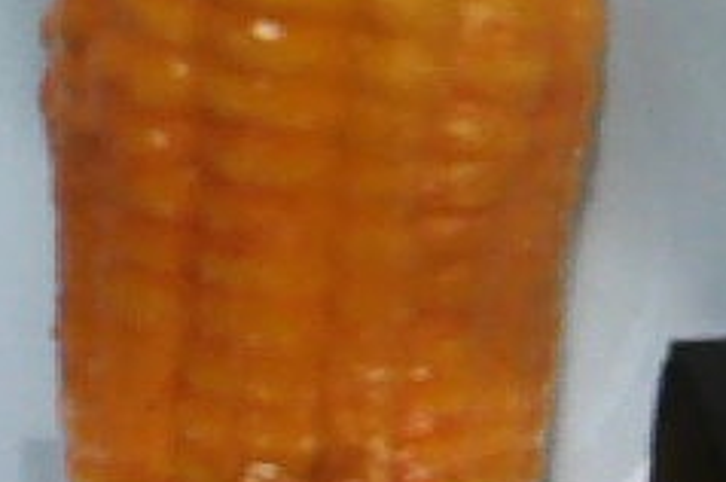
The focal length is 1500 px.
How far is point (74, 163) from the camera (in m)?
0.127
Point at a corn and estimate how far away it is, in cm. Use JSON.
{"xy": [327, 13], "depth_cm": 11.3}
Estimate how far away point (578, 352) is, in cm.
14.8
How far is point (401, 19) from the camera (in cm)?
11.2
